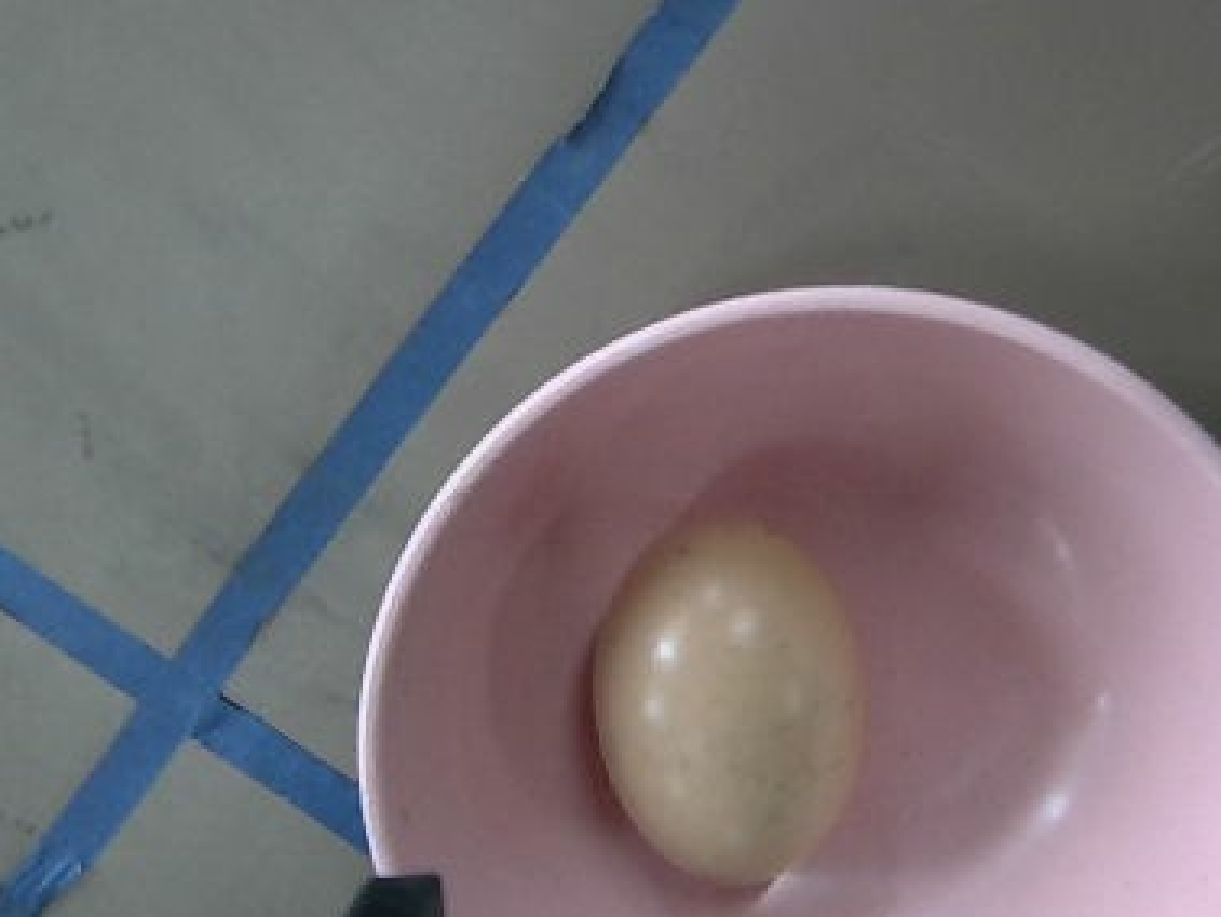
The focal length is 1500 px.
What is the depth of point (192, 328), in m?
0.261
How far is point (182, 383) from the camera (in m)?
0.263
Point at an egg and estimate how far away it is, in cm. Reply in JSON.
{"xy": [727, 698], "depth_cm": 23.8}
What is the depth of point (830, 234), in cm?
25.6
